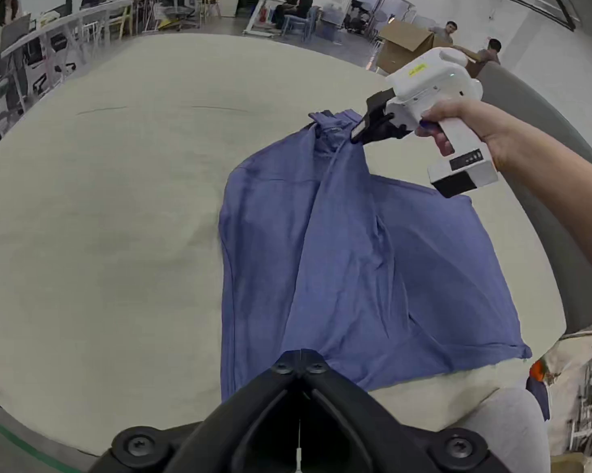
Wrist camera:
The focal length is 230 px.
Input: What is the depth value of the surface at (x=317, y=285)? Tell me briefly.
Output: Somewhere near 26.6 centimeters.
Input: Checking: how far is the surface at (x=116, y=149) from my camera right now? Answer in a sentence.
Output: I'd say 29.2 centimeters.
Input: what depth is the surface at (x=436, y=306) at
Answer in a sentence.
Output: The surface at (x=436, y=306) sits about 31.0 centimeters away.
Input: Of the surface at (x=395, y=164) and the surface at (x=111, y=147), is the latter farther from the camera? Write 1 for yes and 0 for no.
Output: 0
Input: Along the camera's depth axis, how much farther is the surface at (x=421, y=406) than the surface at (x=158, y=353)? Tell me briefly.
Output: Around 4.0 centimeters deeper.
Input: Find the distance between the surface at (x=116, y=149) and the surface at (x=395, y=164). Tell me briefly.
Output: Around 55.2 centimeters.
